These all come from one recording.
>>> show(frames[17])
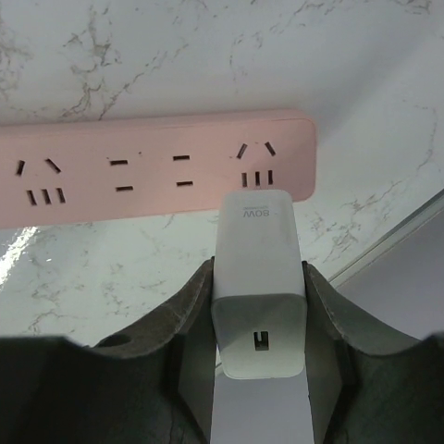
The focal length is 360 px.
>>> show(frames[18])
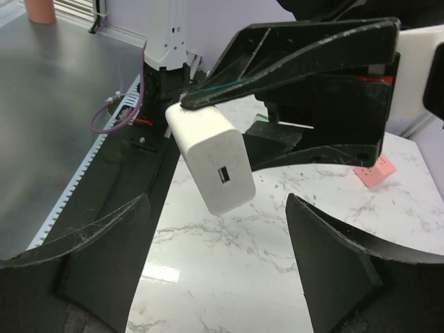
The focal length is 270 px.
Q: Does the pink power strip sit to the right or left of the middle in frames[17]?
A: left
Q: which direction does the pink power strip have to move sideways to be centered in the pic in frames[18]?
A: left
